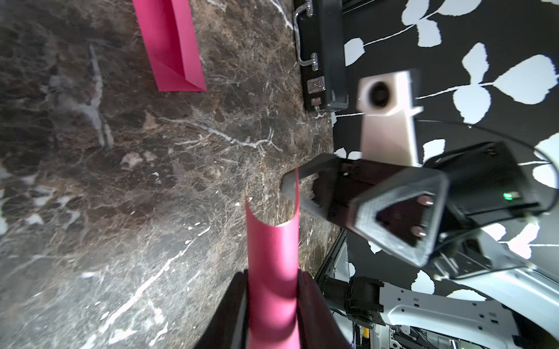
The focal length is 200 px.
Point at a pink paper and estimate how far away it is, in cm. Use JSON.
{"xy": [282, 291], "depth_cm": 7.6}
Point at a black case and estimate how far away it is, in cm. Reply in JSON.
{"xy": [325, 91], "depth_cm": 43.4}
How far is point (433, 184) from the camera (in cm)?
12.0
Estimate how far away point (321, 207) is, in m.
0.187
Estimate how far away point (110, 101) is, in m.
0.152
